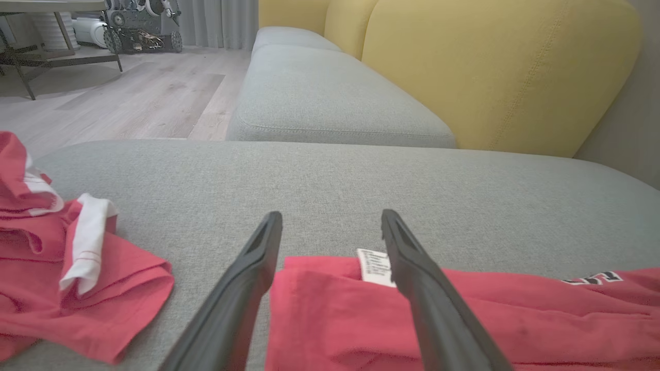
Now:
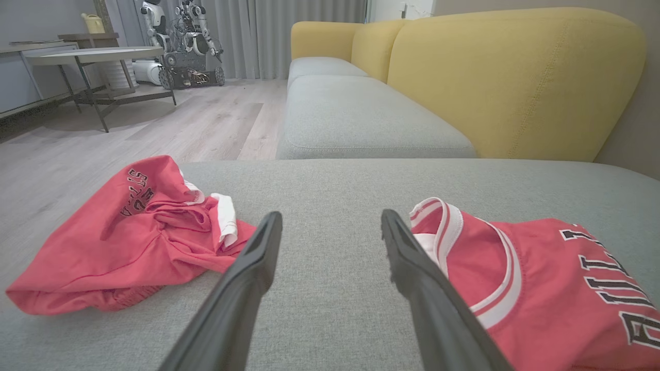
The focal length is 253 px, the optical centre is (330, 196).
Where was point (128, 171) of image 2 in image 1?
out of view
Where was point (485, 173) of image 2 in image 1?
[475, 169]
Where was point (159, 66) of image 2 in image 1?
[104, 25]
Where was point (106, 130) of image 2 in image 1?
[32, 97]
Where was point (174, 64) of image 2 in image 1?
[121, 24]
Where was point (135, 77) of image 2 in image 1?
[76, 36]
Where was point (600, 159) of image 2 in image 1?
[582, 155]
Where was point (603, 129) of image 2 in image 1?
[588, 123]
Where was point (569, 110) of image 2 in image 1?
[559, 100]
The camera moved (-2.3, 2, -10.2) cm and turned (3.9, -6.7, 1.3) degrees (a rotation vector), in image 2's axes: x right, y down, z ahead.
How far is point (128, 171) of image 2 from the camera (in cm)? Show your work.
Match in image 1: out of view, so can't triangulate
Depth by eye ≈ 26.3 cm
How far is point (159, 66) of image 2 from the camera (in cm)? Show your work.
Match in image 1: (104, 25)
Lens distortion: too large to triangulate
Depth by eye ≈ 267.8 cm
